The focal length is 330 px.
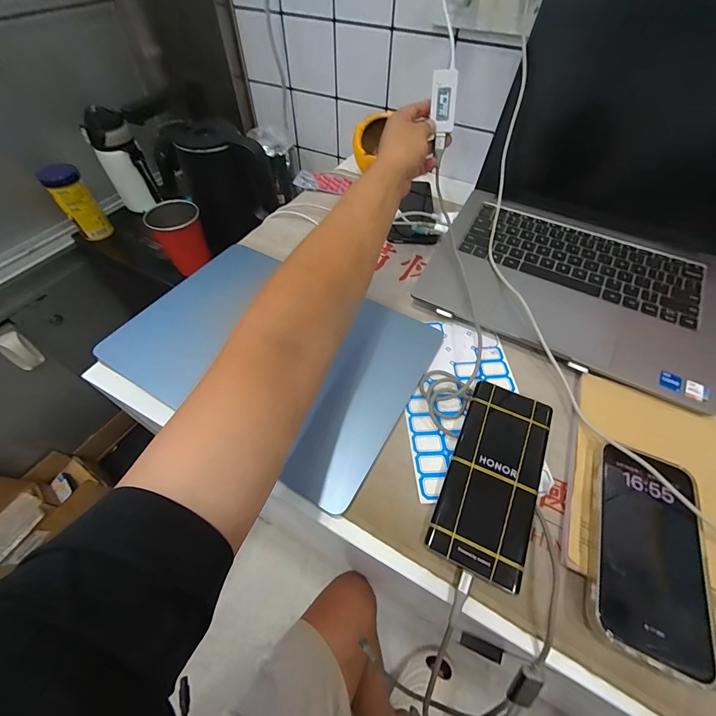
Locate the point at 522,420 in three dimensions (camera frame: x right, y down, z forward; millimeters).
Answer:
(150, 57, 299)

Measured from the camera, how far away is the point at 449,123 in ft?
1.290

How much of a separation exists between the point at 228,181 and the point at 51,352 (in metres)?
0.600

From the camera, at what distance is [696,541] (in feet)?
0.803

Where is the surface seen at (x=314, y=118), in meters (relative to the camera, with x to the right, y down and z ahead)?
(-0.089, -0.494, 0.675)

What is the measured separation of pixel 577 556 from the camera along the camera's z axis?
0.804ft

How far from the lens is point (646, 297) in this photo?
0.371 meters

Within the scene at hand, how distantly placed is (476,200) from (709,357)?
0.320m

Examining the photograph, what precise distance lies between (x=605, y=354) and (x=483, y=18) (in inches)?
18.41

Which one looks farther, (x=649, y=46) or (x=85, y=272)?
(x=85, y=272)

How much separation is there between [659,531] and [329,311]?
299 millimetres

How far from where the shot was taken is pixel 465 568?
0.243 metres

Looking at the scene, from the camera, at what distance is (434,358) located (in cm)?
35.6

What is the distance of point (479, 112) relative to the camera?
1.663 ft

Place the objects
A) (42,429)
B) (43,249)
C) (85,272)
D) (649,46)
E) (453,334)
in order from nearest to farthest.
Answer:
(453,334)
(649,46)
(43,249)
(85,272)
(42,429)

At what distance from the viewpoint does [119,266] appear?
760mm

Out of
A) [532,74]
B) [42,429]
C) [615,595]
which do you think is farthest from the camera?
[42,429]

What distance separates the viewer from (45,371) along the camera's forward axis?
76.5cm

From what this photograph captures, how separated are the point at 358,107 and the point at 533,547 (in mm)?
730

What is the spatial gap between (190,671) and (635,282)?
1.188m

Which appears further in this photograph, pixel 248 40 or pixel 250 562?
pixel 250 562

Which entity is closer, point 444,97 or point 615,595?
point 615,595

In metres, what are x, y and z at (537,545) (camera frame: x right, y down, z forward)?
(0.140, 0.147, 0.257)
